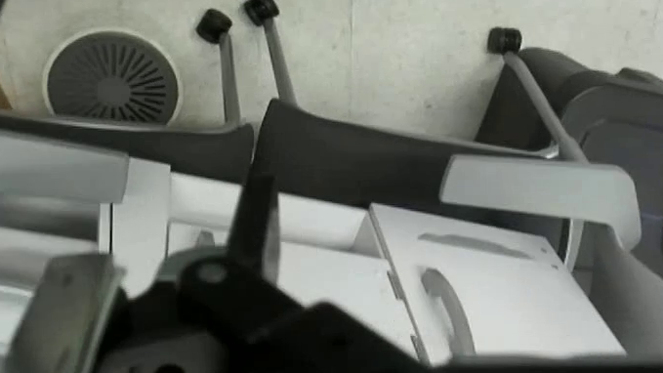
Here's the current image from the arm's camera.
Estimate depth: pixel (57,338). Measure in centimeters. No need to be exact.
10 centimeters

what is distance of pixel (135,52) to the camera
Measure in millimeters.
1256 millimeters

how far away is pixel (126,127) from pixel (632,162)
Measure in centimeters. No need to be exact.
83 centimeters

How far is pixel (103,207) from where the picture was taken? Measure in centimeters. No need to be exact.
71 centimeters

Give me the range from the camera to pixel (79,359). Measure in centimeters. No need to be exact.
10 centimeters

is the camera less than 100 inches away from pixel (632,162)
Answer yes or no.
yes

